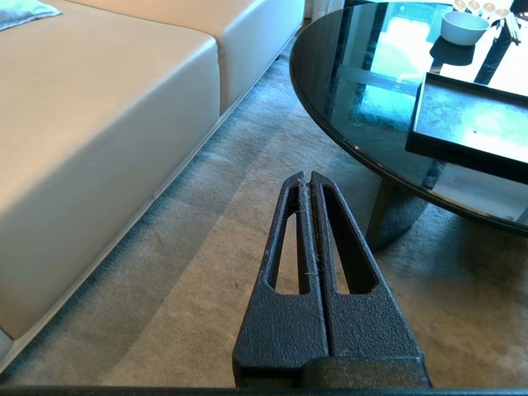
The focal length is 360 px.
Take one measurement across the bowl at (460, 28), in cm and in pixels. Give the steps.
Real span ≈ 10.4 cm
Opposite edges: (441, 24), (483, 33)
Span in pixels = √((483 - 441)² + (33 - 24)²) = 43 px
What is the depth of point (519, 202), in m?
0.54
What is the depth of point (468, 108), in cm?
70.5
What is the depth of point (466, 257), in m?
1.00
